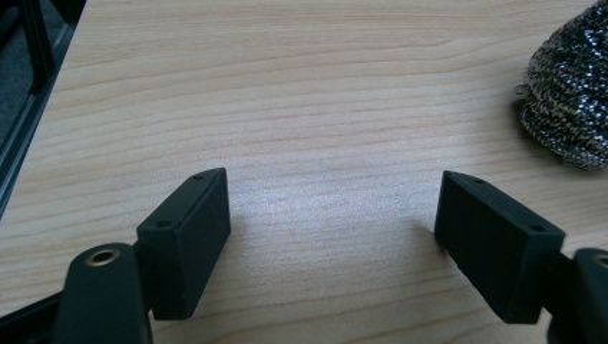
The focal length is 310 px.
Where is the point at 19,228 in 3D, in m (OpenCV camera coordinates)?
(-0.097, 0.019, 0.106)

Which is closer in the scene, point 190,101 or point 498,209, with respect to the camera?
point 498,209

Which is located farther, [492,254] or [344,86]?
[344,86]

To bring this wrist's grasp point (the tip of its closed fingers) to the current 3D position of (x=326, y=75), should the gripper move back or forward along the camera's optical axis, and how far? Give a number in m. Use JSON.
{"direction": "forward", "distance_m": 0.030}

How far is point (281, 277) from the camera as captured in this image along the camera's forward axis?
10.0 cm

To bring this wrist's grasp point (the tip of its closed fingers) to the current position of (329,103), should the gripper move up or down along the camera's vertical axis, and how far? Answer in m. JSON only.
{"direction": "up", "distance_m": 0.037}

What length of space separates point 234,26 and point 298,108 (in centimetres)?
6.3

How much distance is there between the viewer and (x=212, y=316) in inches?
3.71

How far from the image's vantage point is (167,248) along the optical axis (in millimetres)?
61

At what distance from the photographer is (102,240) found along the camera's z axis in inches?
4.11

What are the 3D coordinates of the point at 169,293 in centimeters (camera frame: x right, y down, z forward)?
(-2.8, 2.5, 6.4)

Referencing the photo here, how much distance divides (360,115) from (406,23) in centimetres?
6.8

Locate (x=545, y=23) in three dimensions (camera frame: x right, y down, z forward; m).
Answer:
(0.128, -0.079, 0.164)

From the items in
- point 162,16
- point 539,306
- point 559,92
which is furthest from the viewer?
point 162,16

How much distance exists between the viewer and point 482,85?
0.142 meters

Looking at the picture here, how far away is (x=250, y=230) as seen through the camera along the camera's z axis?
0.353ft

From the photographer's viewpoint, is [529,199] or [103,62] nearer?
[529,199]

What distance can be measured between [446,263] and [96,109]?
149 mm

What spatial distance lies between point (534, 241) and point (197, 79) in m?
0.135

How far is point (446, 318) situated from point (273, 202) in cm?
6.7

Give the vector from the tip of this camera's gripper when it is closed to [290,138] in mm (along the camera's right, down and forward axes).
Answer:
(-15, -21, 13)

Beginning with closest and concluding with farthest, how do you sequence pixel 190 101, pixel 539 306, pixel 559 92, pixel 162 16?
pixel 539 306
pixel 559 92
pixel 190 101
pixel 162 16

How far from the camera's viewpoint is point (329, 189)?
11.5cm

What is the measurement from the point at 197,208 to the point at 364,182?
67 millimetres

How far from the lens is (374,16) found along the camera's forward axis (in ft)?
0.539

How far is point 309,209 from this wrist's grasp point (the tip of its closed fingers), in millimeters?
10

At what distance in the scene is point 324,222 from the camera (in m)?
0.109
